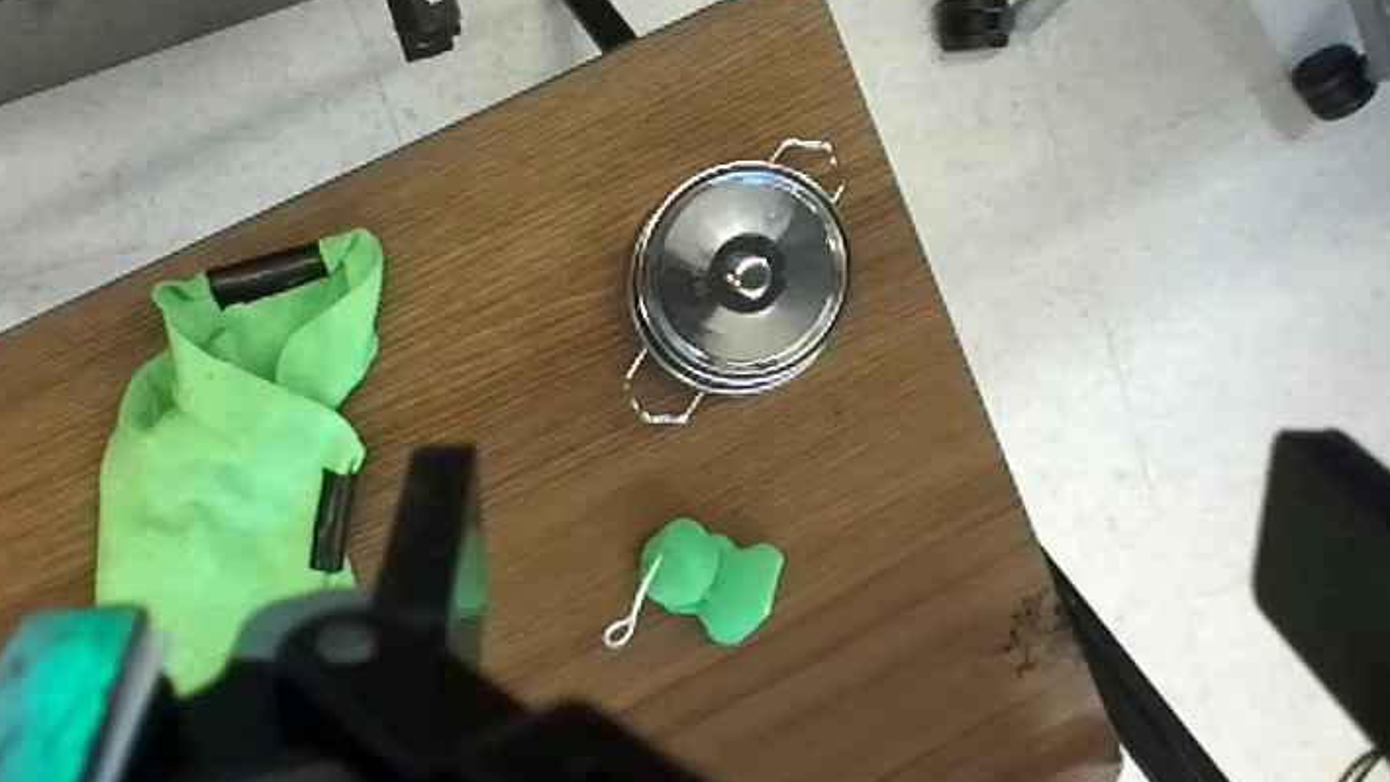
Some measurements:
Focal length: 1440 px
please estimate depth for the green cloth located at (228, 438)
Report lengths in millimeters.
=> around 585mm
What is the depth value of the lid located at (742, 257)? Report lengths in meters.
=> around 0.635m
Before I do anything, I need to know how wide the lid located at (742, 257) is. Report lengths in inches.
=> around 4.0in
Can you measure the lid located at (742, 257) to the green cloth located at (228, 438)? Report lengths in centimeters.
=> around 23.1cm
